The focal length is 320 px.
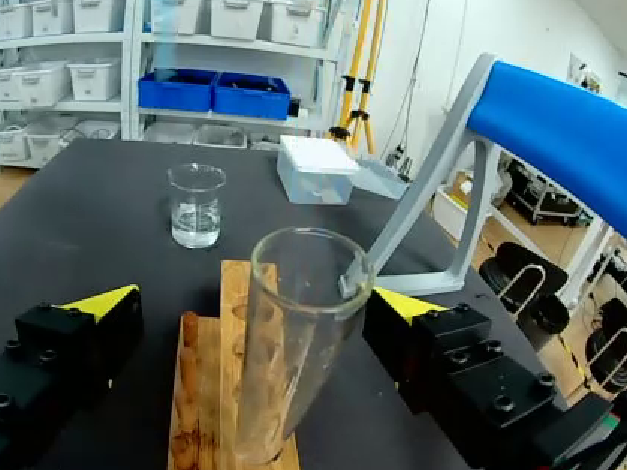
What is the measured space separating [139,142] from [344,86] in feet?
4.47

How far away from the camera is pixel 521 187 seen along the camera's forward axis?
8.651 ft

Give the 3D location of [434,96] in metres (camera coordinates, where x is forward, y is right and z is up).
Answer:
(2.393, 1.090, 1.122)

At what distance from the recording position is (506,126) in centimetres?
20.3

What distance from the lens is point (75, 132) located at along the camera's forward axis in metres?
1.45

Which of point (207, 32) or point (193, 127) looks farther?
point (193, 127)

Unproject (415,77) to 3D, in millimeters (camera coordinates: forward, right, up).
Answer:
(2203, 861, 1200)

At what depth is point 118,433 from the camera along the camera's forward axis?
6.41 inches

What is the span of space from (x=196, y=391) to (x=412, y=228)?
0.40 metres

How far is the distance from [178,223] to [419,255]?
32.5 centimetres

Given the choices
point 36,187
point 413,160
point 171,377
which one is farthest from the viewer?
point 413,160

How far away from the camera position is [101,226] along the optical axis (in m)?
0.33

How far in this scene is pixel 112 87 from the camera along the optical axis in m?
1.44

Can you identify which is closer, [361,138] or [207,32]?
[207,32]

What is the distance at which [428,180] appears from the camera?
0.27 m

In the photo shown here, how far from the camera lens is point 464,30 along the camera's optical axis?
209.1 centimetres

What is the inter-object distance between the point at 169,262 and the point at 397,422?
0.915ft
